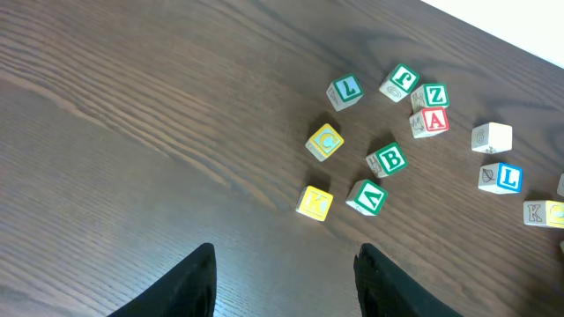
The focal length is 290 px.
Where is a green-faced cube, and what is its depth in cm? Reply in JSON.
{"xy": [345, 92], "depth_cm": 33.4}
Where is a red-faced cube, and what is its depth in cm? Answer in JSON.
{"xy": [429, 120], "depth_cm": 33.9}
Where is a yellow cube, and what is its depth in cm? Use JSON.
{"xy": [315, 199], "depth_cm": 30.9}
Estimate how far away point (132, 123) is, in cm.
33.5
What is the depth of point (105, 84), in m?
0.341
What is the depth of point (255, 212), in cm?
33.0
